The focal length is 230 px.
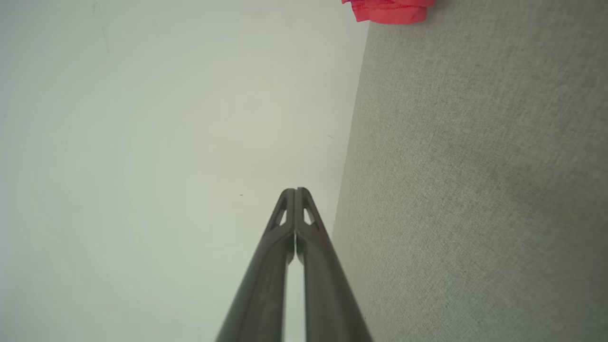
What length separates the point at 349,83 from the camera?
53.7 cm

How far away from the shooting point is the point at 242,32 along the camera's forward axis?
18.82 inches

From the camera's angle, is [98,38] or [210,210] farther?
[210,210]

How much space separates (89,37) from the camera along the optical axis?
44.0 centimetres

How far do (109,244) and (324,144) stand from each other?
2.089 ft

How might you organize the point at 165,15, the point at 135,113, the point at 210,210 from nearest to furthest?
1. the point at 165,15
2. the point at 135,113
3. the point at 210,210

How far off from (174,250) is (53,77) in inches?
18.95

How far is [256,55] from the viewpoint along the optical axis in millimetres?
500

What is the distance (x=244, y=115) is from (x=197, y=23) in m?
0.202

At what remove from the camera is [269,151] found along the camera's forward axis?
1.993 feet

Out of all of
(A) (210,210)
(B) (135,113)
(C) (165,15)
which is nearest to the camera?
(C) (165,15)

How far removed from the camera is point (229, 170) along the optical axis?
60.6 centimetres

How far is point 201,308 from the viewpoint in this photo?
2.348ft

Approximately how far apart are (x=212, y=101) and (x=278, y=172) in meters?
0.241

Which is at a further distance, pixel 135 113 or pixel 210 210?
pixel 210 210

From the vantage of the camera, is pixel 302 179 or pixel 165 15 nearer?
pixel 165 15

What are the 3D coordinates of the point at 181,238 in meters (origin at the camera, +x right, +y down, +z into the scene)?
(-0.334, 0.187, 0.633)

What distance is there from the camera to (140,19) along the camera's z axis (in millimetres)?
439

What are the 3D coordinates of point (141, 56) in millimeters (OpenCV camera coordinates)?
(-336, -235, 471)

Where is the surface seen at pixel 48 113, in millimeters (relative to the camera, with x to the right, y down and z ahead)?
(-554, -124, 476)

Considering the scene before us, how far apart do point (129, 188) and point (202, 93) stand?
11.81 inches

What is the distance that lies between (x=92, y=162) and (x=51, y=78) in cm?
19.1

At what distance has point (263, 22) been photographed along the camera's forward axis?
473 mm
